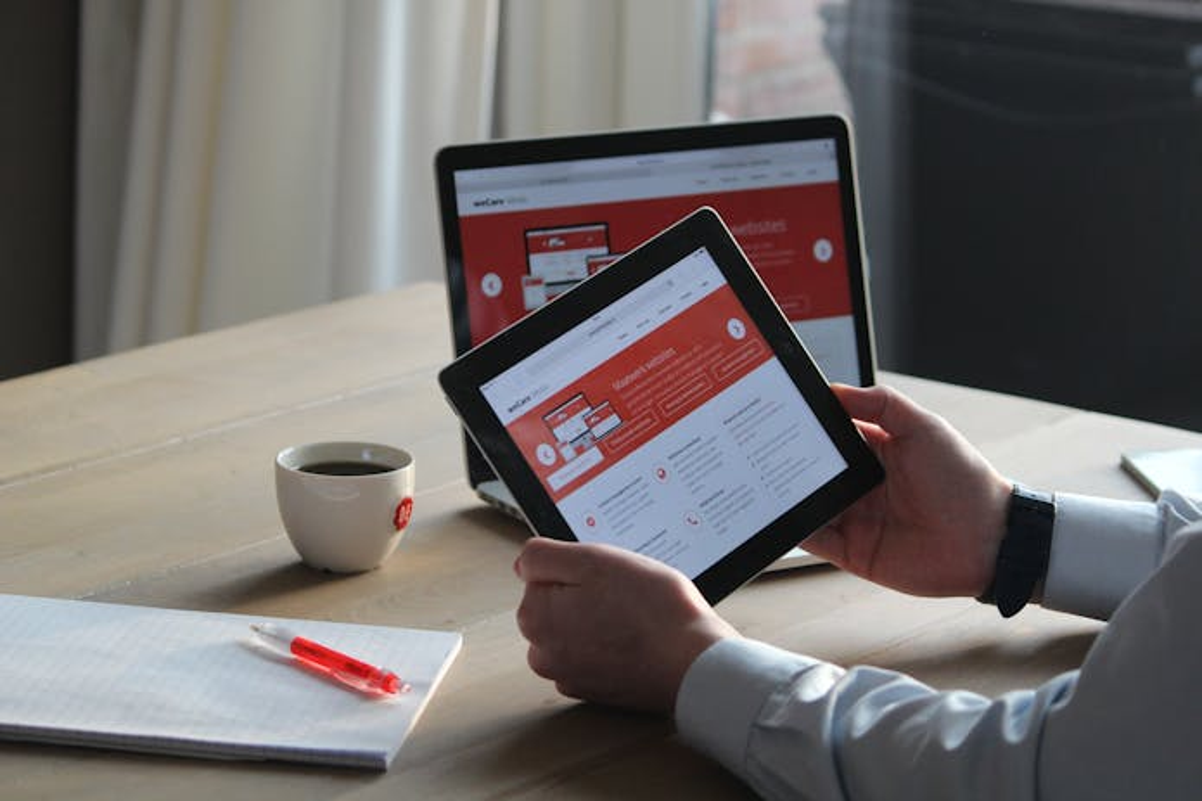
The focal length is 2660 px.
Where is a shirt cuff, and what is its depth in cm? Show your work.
Position in the image: (732, 696)
Opposite edges: (692, 746), (770, 646)
Apparent size = √((770 - 692)² + (746 - 646)²) = 127 px
Real size ≈ 6.9 cm
Distance = focal length · real size / apparent size = 2660 · 6.9 / 127 = 144.5 cm
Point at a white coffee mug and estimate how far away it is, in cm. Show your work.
Position in the image: (345, 502)
Opposite edges: (275, 490), (412, 512)
Apparent size = √((412 - 275)² + (512 - 490)²) = 139 px
Real size ≈ 8.7 cm
Distance = focal length · real size / apparent size = 2660 · 8.7 / 139 = 166.5 cm
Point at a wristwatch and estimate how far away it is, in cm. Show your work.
Position in the image: (1022, 551)
Opposite edges: (1003, 616), (1038, 492)
Apparent size = √((1038 - 1003)² + (616 - 492)²) = 129 px
Real size ≈ 8.0 cm
Distance = focal length · real size / apparent size = 2660 · 8.0 / 129 = 165.0 cm
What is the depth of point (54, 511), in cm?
176.7
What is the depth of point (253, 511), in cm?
178.3
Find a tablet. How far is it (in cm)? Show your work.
Position in the image: (664, 412)
Opposite edges: (471, 350), (872, 485)
Apparent size = √((872 - 471)² + (485 - 350)²) = 423 px
Real size ≈ 25.2 cm
Distance = focal length · real size / apparent size = 2660 · 25.2 / 423 = 158.5 cm
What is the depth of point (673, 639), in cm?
148.0
